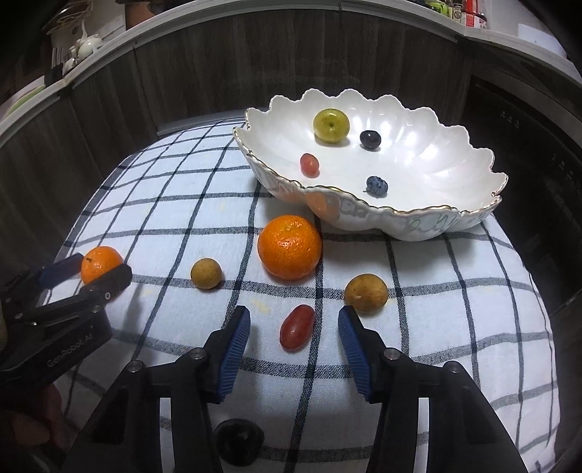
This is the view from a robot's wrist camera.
Suppose the lens is sharp at the distance of the dark plum. Is the dark grape at 370,139 blurry from being behind the focus or in front of the focus? behind the focus
To help a person at the camera spot the dark plum, should I tell them it's left or right of the dark grape at 370,139? left
If someone named the wrong side of the dark grape at 370,139 for the dark plum from the camera's view, which side would the error say: right or left? right
Suppose one were moved onto the camera's line of sight to the other, both keeping their distances. Which of the dark plum or the dark grape at 370,139 would do the blocking? the dark plum
To move the white scalloped bowl at 418,222 toward the frame edge it is already nearest, should the wrist yaw left or right? left
Does the red grape tomato at 297,326 fail to be farther from the lens than the green fruit at 331,124? yes
